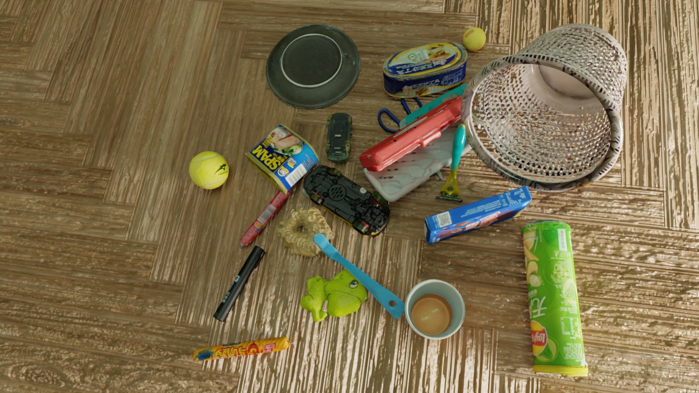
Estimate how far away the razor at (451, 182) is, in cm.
79.7
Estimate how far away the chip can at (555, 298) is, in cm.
73.0
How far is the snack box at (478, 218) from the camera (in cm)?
77.1
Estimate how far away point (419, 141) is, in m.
0.763
